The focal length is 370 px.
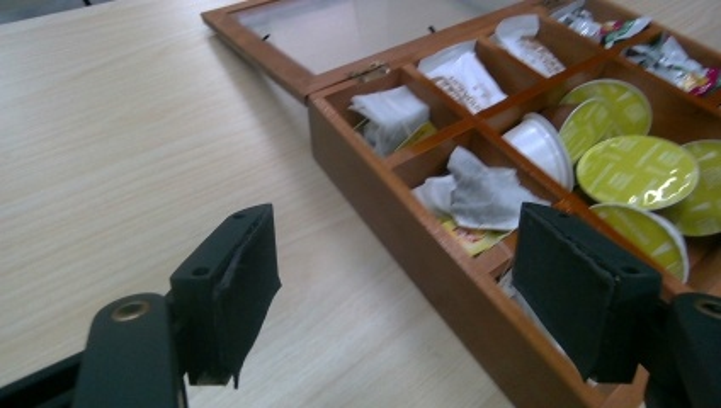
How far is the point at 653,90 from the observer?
230mm

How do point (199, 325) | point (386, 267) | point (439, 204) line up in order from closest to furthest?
point (199, 325) → point (439, 204) → point (386, 267)

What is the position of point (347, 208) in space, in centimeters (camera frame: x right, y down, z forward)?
(-0.8, 0.2, 22.4)

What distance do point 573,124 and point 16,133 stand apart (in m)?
0.355

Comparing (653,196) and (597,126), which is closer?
(653,196)

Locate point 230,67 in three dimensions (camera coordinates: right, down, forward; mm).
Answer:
(-107, -112, 301)

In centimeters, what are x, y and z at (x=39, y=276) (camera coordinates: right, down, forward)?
(-16.6, 3.7, 19.0)

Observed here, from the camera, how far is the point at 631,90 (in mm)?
218

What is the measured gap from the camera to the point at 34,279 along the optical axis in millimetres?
189

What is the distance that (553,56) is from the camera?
262 mm

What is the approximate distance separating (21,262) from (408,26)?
0.338 metres

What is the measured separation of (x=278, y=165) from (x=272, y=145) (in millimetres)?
19

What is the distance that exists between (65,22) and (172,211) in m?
0.253

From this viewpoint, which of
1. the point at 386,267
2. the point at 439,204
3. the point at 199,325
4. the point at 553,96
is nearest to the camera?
the point at 199,325

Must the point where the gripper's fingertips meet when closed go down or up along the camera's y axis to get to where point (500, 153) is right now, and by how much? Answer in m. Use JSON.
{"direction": "up", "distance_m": 0.033}

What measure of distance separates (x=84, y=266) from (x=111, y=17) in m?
0.264

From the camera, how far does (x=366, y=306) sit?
18.8 centimetres

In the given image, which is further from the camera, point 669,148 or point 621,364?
point 669,148

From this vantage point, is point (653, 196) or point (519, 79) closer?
point (653, 196)

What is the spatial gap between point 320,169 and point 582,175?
0.157 meters

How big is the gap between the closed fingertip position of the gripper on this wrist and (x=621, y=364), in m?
0.064

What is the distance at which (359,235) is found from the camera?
21.3 centimetres

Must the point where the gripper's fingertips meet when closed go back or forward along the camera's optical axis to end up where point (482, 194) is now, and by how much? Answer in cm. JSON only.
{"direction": "forward", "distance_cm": 5.8}

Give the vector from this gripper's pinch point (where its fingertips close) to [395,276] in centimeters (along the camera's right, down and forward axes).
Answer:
(0.9, 3.1, 8.6)

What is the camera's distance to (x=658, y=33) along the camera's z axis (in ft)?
0.861

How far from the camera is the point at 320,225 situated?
21.6 cm

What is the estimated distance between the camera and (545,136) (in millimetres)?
195
